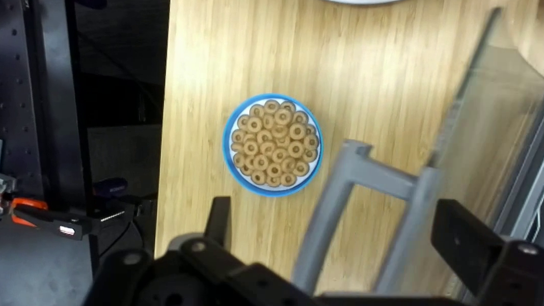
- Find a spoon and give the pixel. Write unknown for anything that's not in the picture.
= unknown
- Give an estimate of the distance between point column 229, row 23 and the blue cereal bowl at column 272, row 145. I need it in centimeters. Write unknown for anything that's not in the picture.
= 14.2
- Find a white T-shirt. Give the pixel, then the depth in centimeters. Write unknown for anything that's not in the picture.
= unknown
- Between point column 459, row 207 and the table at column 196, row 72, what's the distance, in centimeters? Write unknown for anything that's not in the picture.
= 32.7
